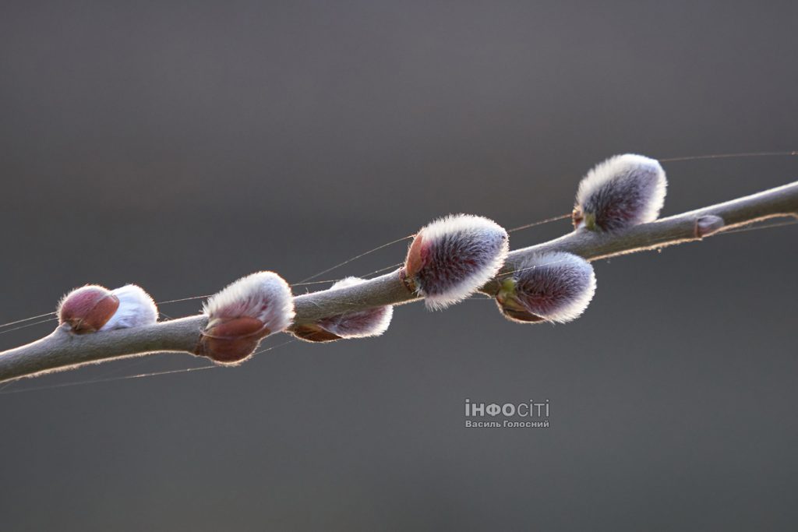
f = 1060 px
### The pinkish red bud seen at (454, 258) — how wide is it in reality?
about 1.1 cm

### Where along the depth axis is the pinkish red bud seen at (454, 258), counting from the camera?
about 14.3 cm

